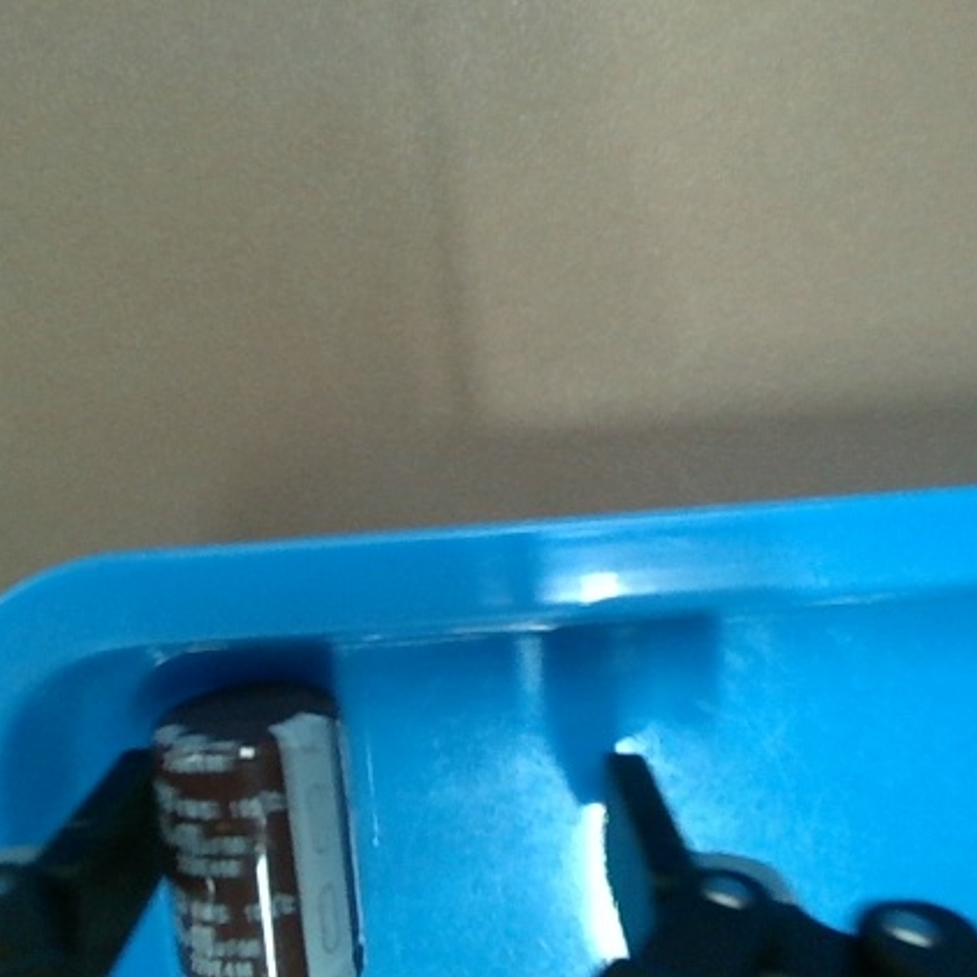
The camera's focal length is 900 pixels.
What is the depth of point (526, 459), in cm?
15.3
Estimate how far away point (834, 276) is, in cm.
14.8
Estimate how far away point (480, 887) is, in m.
0.161
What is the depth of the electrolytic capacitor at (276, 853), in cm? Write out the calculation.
True span: about 2.7 cm
Endpoints: (167, 867), (351, 845)
Apparent span = sqrt((351 - 167)^2 + (867 - 845)^2) = 185 px
Depth = focal length * true span / apparent span = 900 * 2.7 / 185 = 13.1 cm
